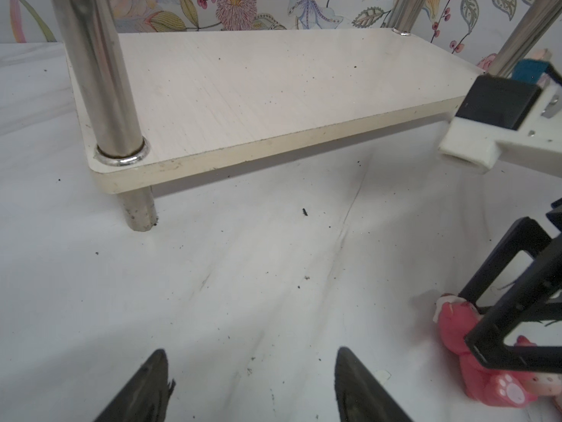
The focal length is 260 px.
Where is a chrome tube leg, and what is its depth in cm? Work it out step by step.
Position in the image: (138, 202)
Edge pixels: (124, 213), (154, 207)
Size in pixels = √((154 - 124)² + (213 - 207)²) = 31 px
Physical size ≈ 2.1 cm
Depth = focal length × physical size / size in pixels = 260 × 2.1 / 31 = 17.6 cm
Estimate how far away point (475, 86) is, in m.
0.15
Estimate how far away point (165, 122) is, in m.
0.18
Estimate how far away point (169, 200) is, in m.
0.23
